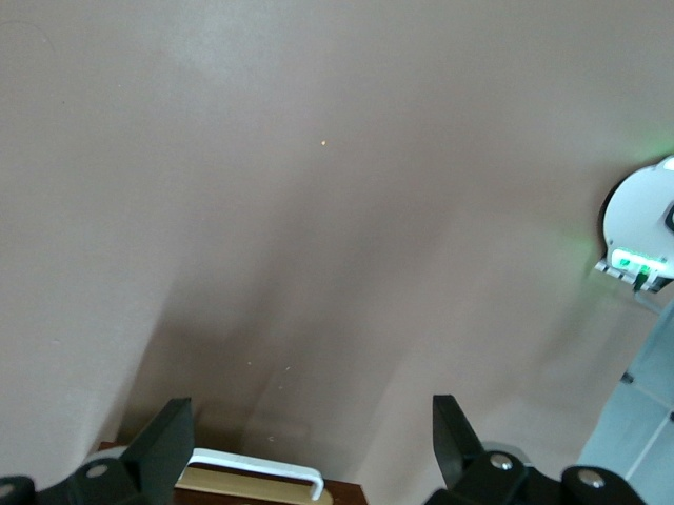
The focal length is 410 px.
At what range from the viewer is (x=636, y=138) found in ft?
2.017

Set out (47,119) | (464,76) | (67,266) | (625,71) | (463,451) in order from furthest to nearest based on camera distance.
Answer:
(625,71), (464,76), (67,266), (47,119), (463,451)

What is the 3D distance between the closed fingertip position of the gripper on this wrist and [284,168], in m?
0.379

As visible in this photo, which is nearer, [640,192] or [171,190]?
[171,190]

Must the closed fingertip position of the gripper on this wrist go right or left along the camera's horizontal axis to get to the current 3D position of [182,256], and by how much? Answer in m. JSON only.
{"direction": "left", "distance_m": 0.182}

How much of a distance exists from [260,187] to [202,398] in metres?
0.304

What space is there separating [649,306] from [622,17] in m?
0.486

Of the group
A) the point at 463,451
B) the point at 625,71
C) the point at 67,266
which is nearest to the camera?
the point at 463,451

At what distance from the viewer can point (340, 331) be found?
23.17 inches

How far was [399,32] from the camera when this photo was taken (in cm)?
48.4

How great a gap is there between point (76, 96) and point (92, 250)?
0.170 meters

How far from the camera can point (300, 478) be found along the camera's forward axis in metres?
0.456

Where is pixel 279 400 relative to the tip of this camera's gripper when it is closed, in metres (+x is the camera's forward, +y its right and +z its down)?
(0.433, -0.077, 0.155)

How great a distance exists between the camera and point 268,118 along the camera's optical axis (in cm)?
47.8

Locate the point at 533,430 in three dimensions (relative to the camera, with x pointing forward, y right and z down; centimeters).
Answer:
(75.5, 36.2, 33.1)

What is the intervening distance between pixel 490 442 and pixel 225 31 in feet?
2.448

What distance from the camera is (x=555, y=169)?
23.45 inches

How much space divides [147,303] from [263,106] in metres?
0.281

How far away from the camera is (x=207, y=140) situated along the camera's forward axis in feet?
1.537

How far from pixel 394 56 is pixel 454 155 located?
150 millimetres

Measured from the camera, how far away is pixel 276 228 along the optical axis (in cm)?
52.0

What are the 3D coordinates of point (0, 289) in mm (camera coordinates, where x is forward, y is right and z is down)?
(461, -387, 41)

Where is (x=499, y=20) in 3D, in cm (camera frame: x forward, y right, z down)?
(50.9, 20.2, -29.5)

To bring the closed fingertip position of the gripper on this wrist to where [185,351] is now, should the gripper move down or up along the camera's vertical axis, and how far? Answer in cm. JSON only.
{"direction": "down", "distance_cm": 7.0}

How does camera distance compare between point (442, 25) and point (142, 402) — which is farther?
point (142, 402)

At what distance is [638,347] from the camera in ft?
2.491

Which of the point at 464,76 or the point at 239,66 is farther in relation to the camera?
the point at 464,76
